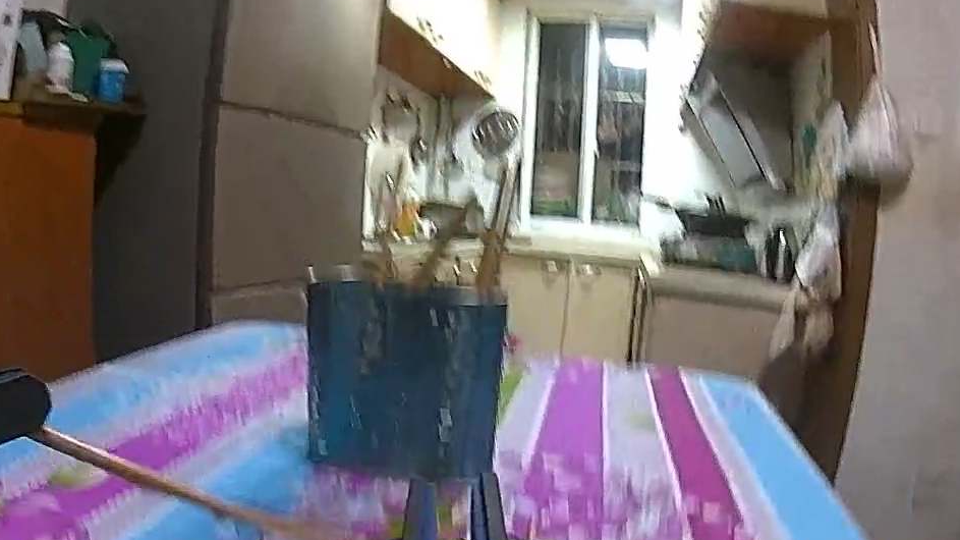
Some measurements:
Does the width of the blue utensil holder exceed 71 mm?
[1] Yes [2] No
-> 1
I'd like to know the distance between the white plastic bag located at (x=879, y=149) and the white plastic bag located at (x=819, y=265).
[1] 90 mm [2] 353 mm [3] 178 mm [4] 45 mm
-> 2
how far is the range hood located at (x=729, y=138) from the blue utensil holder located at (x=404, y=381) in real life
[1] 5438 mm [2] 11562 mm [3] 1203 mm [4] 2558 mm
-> 4
